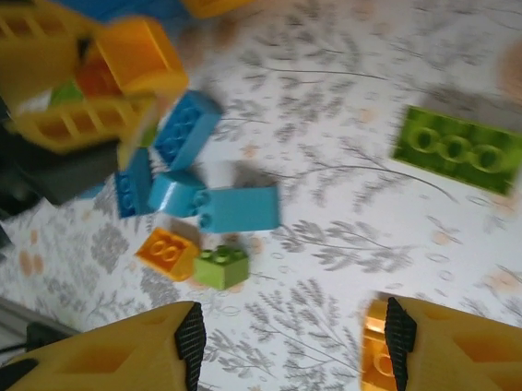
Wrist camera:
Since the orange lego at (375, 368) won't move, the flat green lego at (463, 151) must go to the left in the image to meet it.
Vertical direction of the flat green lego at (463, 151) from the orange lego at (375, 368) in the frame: up
